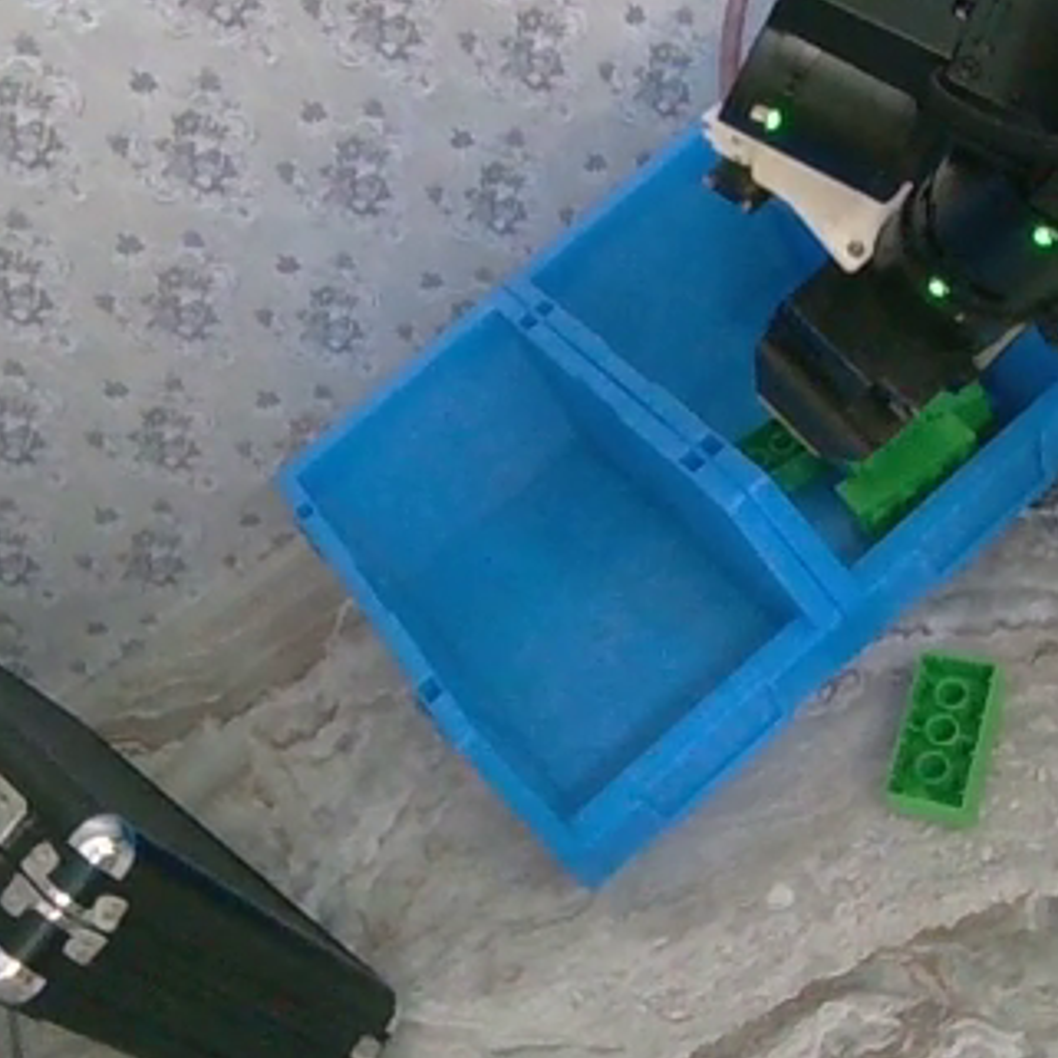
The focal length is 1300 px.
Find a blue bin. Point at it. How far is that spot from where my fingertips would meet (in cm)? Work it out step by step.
Where the fingertips would meet: pixel (512, 874), depth ≈ 9.3 cm
Blue bin: pixel (598, 591), depth ≈ 65.3 cm
Ahead = object depth − fingertip depth = 65.3 − 9.3 = 56.0 cm
Right of the fingertips ≈ 5.1 cm
Down from the fingertips ≈ 6.8 cm
Total distance = √(ahead² + right² + down²) = √(56.0² + 5.1² + 6.8²) = 56.6 cm
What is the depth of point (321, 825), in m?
0.65
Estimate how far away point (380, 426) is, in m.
0.65
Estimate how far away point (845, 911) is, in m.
0.51
